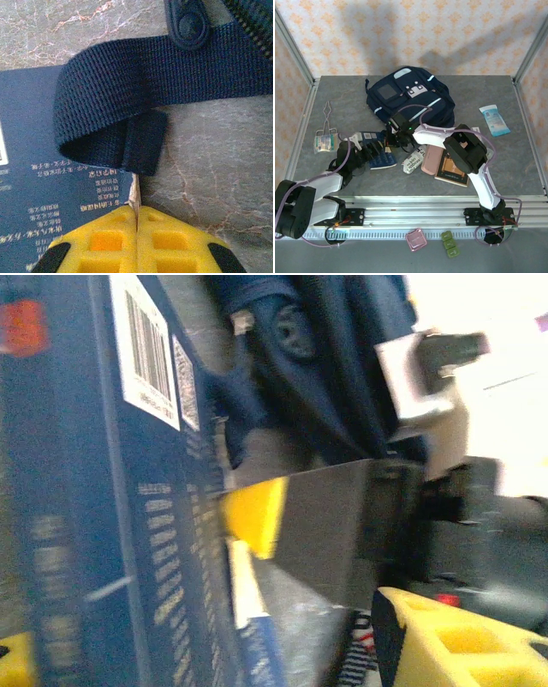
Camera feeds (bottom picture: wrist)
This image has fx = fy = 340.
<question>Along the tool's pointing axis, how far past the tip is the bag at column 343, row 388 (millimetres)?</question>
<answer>147 mm.</answer>
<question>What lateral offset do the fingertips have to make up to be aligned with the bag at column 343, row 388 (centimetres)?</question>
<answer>4 cm right.</answer>
